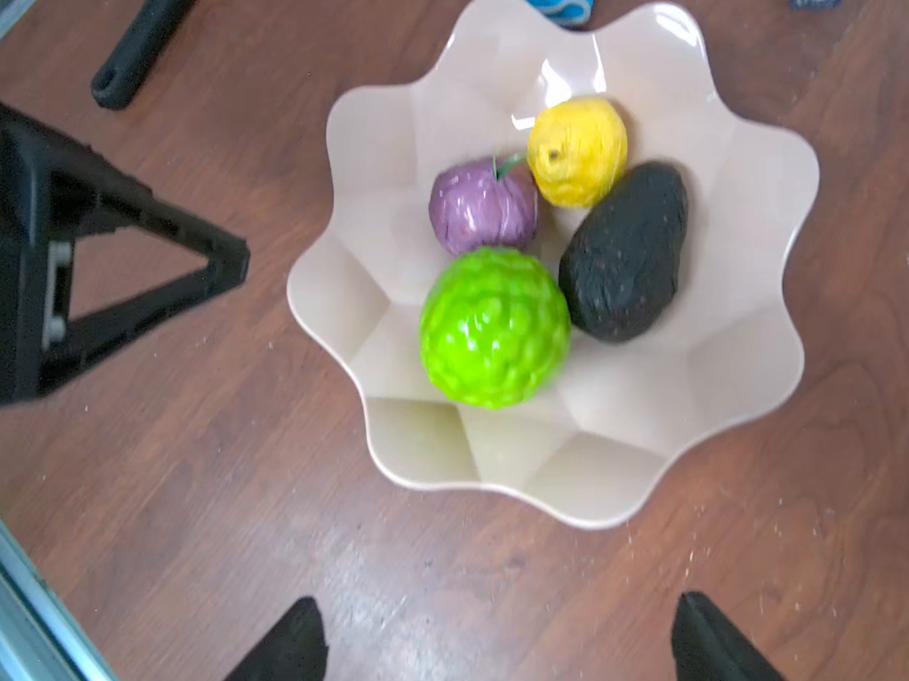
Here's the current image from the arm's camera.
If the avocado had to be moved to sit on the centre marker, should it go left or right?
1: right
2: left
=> 2
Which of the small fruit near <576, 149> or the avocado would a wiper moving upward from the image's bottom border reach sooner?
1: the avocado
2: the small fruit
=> 1
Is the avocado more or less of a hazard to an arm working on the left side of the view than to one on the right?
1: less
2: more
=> 1
